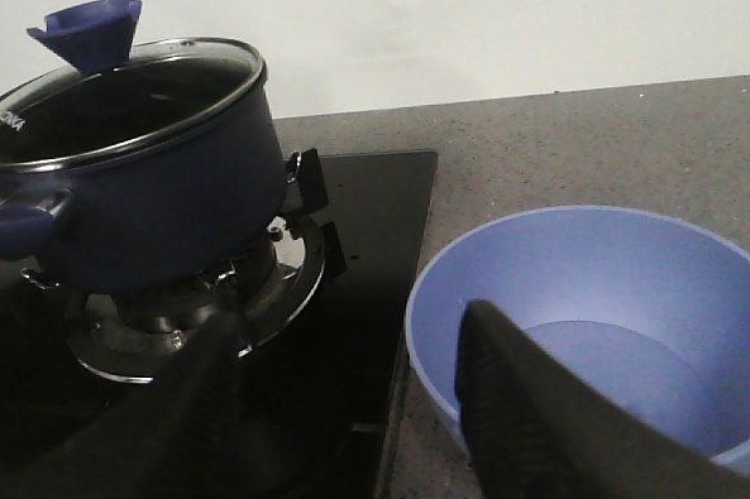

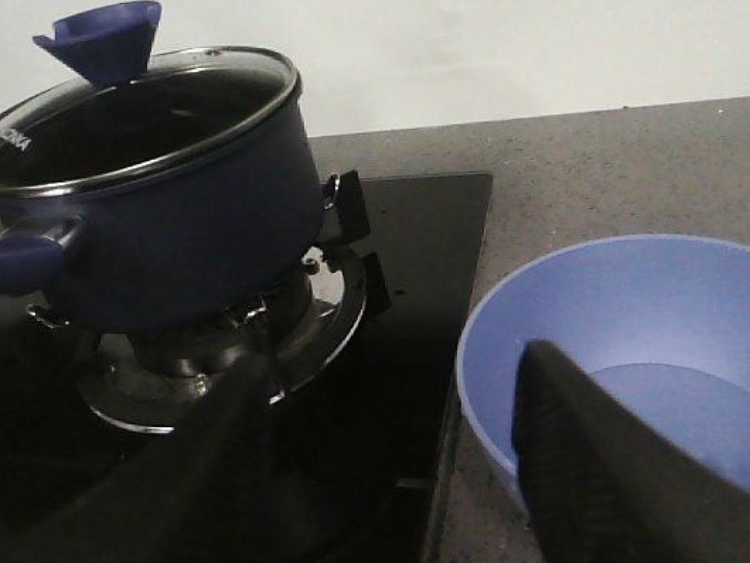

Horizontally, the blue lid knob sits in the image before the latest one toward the left.
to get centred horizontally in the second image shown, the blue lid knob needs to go right.
